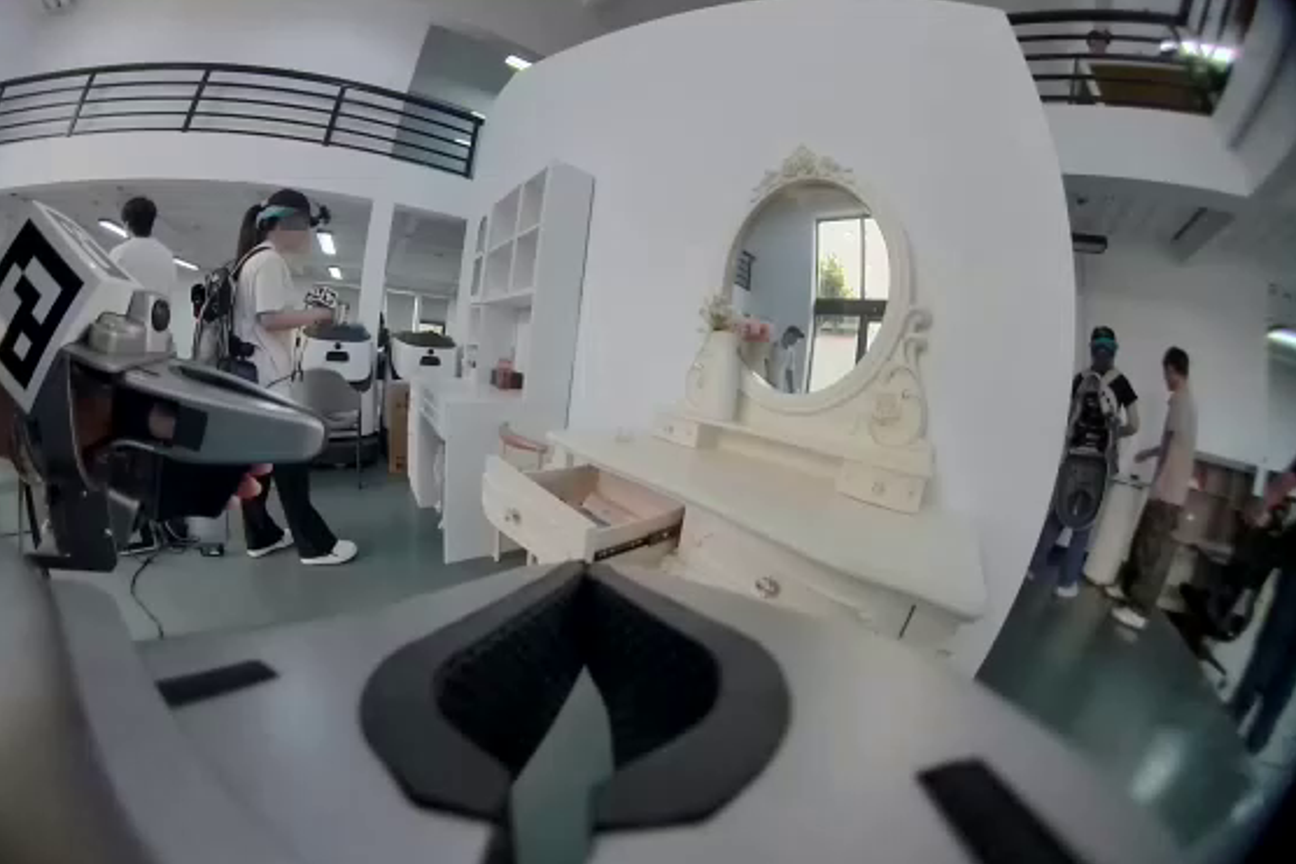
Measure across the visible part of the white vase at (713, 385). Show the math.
Real span ≈ 23.7 cm
Endpoints: (711, 417), (718, 331)
Span in pixels = √((718 - 711)² + (417 - 331)²) = 86 px
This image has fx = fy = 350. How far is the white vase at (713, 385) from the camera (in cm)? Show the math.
Depth = focal length × real span / span in pixels = 350 × 23.7 / 86 = 96.5 cm
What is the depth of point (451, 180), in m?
3.236
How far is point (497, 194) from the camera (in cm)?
271.6
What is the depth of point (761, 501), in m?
0.592
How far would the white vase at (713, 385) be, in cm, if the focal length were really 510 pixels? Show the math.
Depth = focal length × real span / span in pixels = 510 × 23.7 / 86 = 140.5 cm
